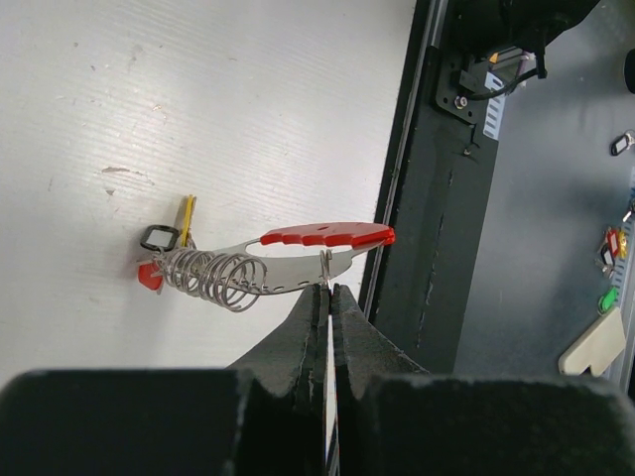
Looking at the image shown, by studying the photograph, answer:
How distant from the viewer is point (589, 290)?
631 mm

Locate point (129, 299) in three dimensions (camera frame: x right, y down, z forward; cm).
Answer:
(-13.9, 4.6, 32.4)

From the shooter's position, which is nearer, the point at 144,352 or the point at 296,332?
the point at 296,332

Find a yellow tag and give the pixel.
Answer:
(189, 213)

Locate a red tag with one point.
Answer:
[148, 276]

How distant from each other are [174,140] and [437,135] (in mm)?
273

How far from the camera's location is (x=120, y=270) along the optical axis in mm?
320

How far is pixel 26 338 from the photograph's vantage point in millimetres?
294

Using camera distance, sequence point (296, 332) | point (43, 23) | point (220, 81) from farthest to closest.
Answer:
1. point (220, 81)
2. point (43, 23)
3. point (296, 332)

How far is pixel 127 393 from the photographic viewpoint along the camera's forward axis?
0.033 meters

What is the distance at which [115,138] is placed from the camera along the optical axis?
1.027 ft

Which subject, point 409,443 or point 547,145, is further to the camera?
point 547,145

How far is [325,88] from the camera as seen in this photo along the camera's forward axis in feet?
1.288

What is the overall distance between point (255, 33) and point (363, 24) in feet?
0.368

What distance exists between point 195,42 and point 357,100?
6.00 inches

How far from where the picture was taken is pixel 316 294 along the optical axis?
0.425ft

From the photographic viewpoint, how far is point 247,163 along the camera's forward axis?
0.361 meters

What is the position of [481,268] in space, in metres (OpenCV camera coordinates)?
(0.198, 0.036, 0.509)

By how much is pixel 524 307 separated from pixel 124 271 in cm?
48.1

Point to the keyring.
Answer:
[326, 235]
